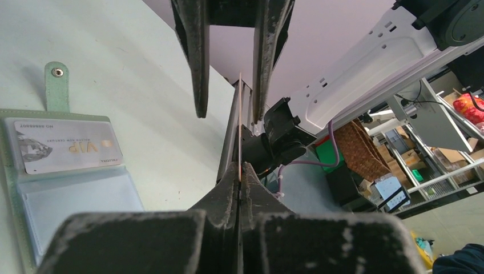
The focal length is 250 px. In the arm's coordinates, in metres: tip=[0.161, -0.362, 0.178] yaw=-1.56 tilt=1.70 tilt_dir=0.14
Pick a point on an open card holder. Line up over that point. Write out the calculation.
Open card holder: pixel (57, 188)
Going straight down, the gripper lands at: (111, 257)
Offset right in the image ≈ -0.071 m
Offset up in the image ≈ 0.033 m
Image right, in the arm's axes = (cos(yaw), sin(yaw)) = (cos(-1.56), sin(-1.56)) = (0.011, -1.000)
Image up, in the arm's axes = (-sin(yaw), cos(yaw)) = (1.000, 0.011)
Move = offset right · image right + offset up · image up = -0.071 · (0.011, -1.000) + 0.033 · (1.000, 0.011) = (0.032, 0.071) m
New position = tip + move = (0.161, -0.362) + (0.032, 0.071) = (0.193, -0.291) m
Length of the move = √(0.032² + 0.071²) = 0.078 m
Lined up before moving (within 0.02 m)? 0.078 ≥ 0.02, so no
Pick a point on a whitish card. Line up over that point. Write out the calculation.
Whitish card: pixel (65, 146)
Going straight down, the gripper lands at: (111, 257)
Offset right in the image ≈ -0.086 m
Offset up in the image ≈ 0.075 m
Image right, in the arm's axes = (cos(yaw), sin(yaw)) = (cos(-1.56), sin(-1.56)) = (0.011, -1.000)
Image up, in the arm's axes = (-sin(yaw), cos(yaw)) = (1.000, 0.011)
Move = offset right · image right + offset up · image up = -0.086 · (0.011, -1.000) + 0.075 · (1.000, 0.011) = (0.074, 0.087) m
New position = tip + move = (0.161, -0.362) + (0.074, 0.087) = (0.235, -0.275) m
Length of the move = √(0.074² + 0.087²) = 0.114 m
Lined up before moving (within 0.02 m)? 0.114 ≥ 0.02, so no
